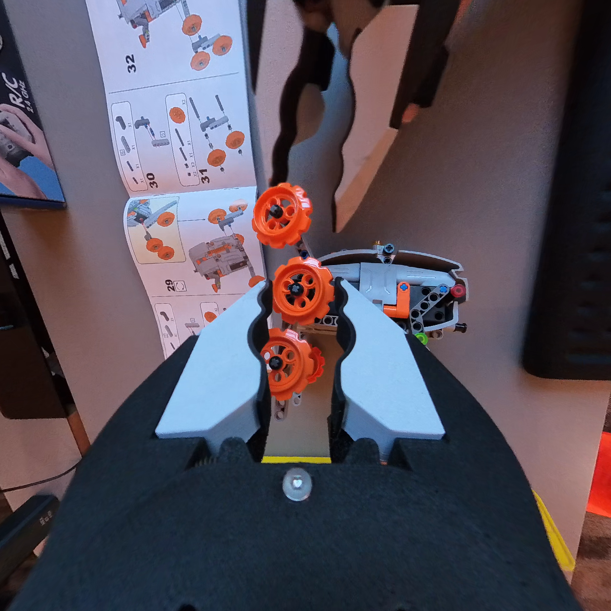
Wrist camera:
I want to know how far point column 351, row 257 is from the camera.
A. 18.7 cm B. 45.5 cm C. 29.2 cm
A.
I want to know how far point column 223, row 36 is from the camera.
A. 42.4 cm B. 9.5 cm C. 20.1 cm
C.
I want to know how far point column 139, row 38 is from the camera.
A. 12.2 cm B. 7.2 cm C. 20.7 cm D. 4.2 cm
C.
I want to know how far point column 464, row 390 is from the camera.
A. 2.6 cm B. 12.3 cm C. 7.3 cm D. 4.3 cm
C.
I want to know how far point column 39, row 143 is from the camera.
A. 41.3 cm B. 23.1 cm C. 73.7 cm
B.
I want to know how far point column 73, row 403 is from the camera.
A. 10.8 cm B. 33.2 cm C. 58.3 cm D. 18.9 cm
B.
